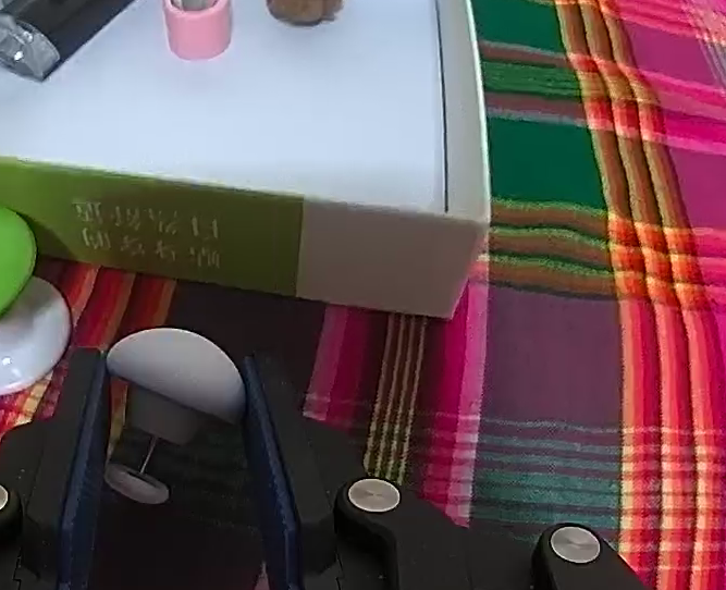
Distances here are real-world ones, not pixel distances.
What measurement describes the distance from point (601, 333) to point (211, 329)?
96mm

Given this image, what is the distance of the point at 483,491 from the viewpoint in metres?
0.138

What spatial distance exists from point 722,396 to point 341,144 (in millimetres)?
126

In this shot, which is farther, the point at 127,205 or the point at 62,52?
the point at 62,52

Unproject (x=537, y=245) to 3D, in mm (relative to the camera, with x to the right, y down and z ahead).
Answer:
(47, -12, 175)

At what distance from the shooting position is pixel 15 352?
13.3 cm

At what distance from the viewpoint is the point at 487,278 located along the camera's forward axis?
0.550ft

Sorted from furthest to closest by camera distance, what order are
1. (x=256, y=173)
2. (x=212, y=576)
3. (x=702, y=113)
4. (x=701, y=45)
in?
(x=701, y=45) → (x=702, y=113) → (x=256, y=173) → (x=212, y=576)

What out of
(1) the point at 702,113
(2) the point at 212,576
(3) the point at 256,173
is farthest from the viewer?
(1) the point at 702,113

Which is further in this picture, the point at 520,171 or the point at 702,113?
the point at 702,113

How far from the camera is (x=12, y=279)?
0.387 ft

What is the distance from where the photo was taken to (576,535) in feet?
0.260

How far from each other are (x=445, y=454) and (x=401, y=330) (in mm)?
32

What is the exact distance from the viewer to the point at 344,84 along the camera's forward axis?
7.89 inches

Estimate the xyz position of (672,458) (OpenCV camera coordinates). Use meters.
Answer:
(0.076, 0.040, 0.145)

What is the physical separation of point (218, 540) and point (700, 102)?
0.213m

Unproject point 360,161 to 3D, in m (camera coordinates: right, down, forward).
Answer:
(0.000, -0.036, 0.183)

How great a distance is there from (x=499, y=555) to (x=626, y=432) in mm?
81

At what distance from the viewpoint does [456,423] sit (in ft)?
0.480

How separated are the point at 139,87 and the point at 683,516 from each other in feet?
0.635

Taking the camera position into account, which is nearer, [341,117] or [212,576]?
[212,576]

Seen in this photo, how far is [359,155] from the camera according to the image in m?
0.184

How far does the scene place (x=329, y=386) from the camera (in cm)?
14.8
